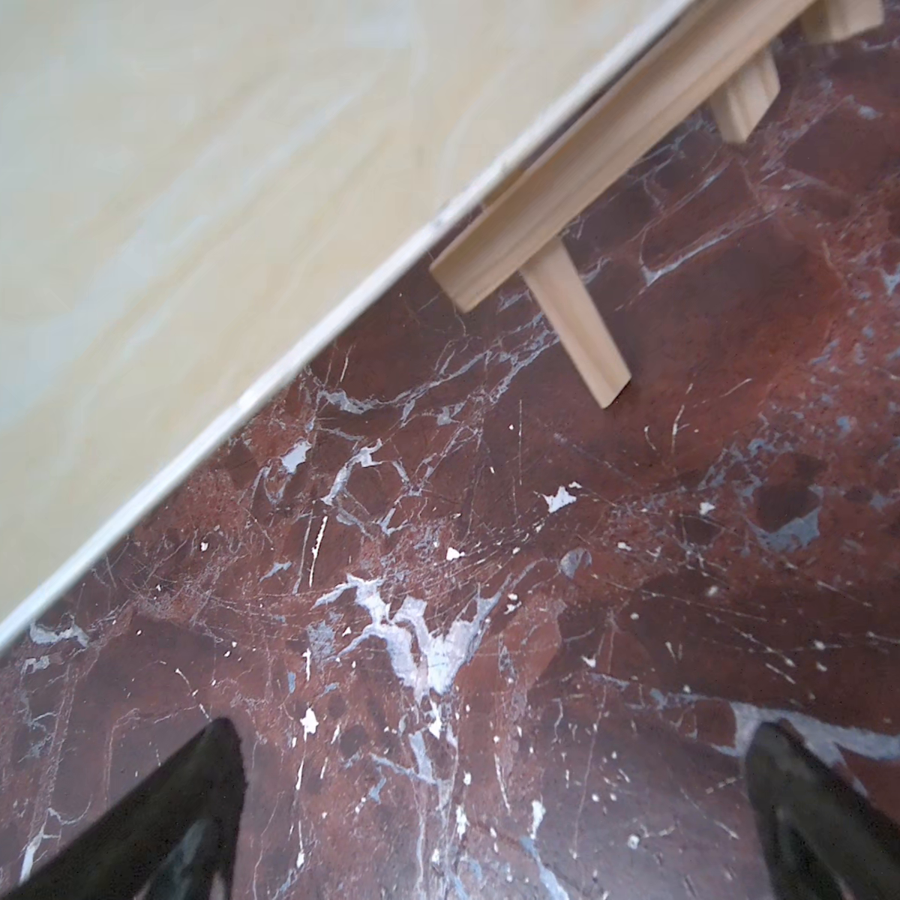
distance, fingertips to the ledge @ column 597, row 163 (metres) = 0.12
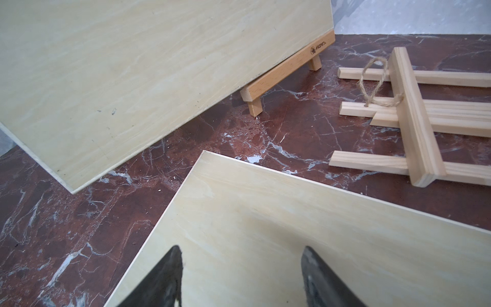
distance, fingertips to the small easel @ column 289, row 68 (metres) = 0.26
